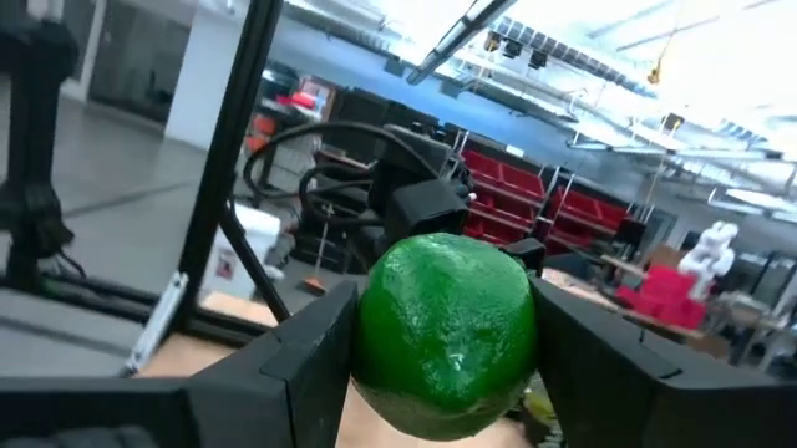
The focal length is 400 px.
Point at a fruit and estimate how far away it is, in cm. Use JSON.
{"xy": [446, 329], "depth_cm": 8.2}
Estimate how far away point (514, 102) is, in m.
4.662
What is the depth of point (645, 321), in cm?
273.5
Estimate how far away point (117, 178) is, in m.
3.438
